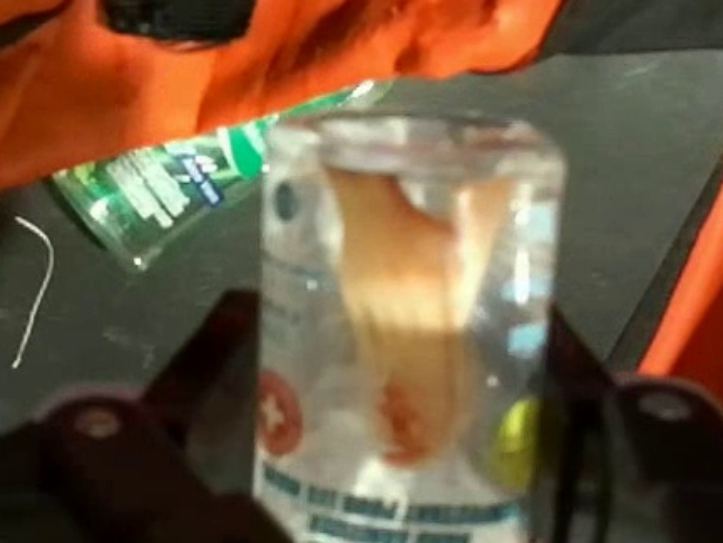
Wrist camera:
### How far back from the lens is the spot at (618, 44)? Measure in millimetres. Leave out the unit.
269

### Between the spot at (618, 44) and the spot at (293, 108), what's the distance? Measure in millimetres. Leave out the unit.
69

### The spot at (111, 315) is how far from the camera? Measure in millimetres. Leave out the unit.
338

### Compute the depth of the spot at (605, 337) in camera coordinates. Measure in millimetres. Leave out the unit.
399

### Does the spot at (658, 155) fall at a range of less than 200 millimeters from the camera? Write 1 for yes and 0 for no.
0

### As seen in the photo, which lies farther from the camera: the spot at (517, 500) or the spot at (666, 10)?
spot at (666, 10)

### how far apart the spot at (658, 155) and the spot at (517, 500)
Measure in millimetres. Leave out the unit.
241

### Tell me the distance between the camera and the spot at (293, 108). Measure in millimetres. Leave out the unit.
273

